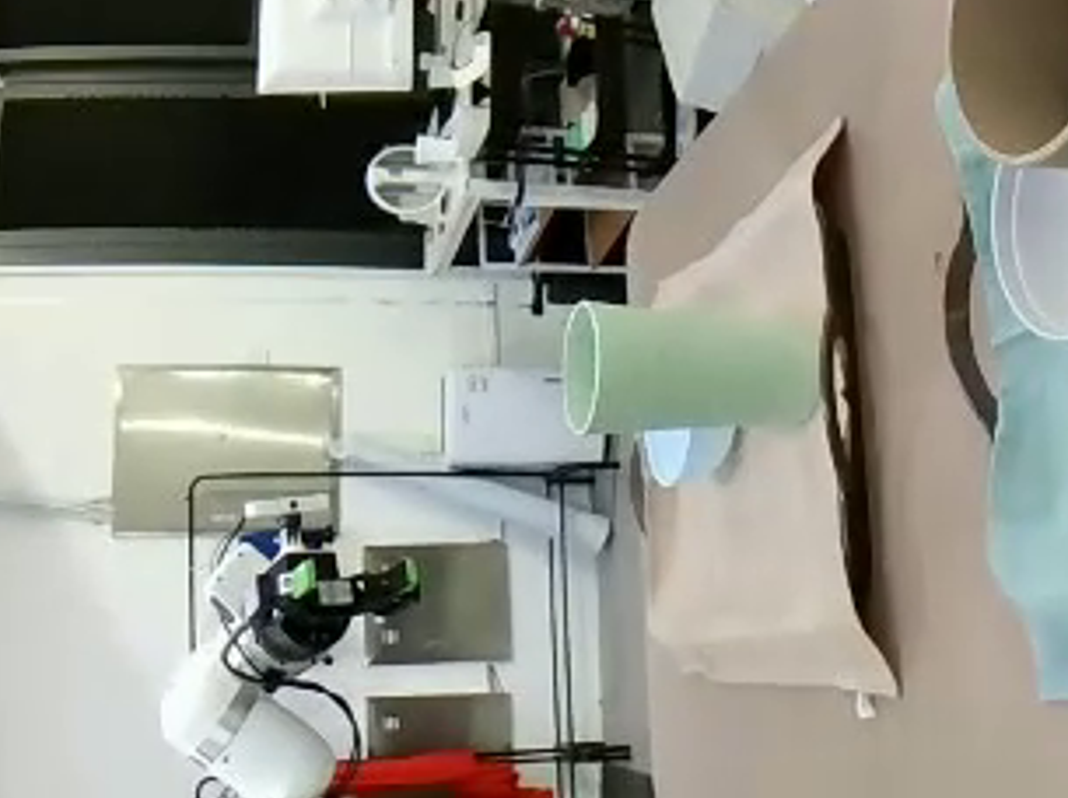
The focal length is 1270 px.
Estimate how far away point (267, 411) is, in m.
4.123
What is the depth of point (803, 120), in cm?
84.1
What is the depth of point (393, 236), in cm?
426.2
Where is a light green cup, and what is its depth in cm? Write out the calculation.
Location: (684, 365)
Opposite edges: (691, 309), (691, 425)
Span in pixels = 425 - 309 = 116 px
Physical span: about 7.6 cm
Distance = focal length * physical span / span in pixels = 1270 * 7.6 / 116 = 83.2 cm
